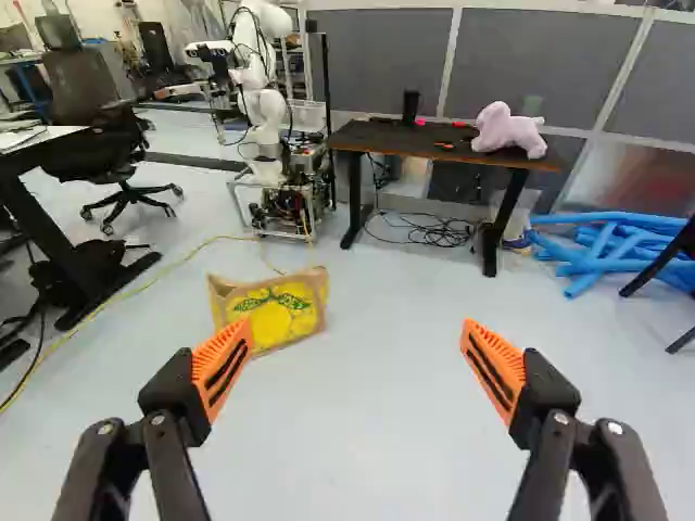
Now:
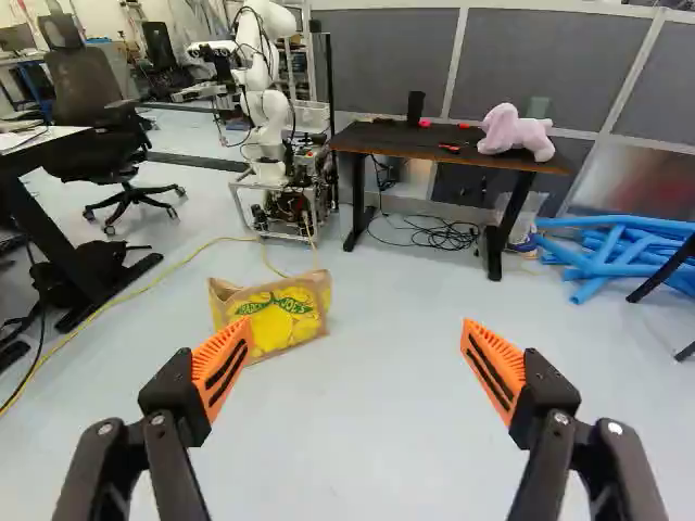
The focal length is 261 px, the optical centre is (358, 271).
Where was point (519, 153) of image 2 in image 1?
[512, 151]
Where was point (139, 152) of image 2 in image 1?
[136, 152]
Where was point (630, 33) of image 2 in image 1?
[621, 32]
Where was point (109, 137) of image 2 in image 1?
[106, 137]
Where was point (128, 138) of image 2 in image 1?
[125, 138]
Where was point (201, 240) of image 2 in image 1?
[199, 239]
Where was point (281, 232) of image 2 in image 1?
[279, 231]
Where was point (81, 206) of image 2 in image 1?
[79, 206]
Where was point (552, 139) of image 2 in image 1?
[544, 137]
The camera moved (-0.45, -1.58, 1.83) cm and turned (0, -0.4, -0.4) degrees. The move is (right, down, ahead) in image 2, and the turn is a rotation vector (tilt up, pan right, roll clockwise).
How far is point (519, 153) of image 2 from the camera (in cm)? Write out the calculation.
Match in image 1: (512, 151)
Lens distortion: small
With the camera's turn undone = (512, 151) rotated by (0, 0.4, 0.4) degrees = (515, 152)
Shift in x = 515 - 519 = -4 px, too small to triangulate
Estimated depth ≈ 112.1 cm
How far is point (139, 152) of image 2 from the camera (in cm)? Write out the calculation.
Match in image 1: (136, 152)
Lens distortion: small
With the camera's turn undone = (136, 152) rotated by (0, 0.4, 0.4) degrees = (140, 151)
Shift in x = 140 - 139 = 1 px, too small to triangulate
Estimated depth ≈ 160.7 cm
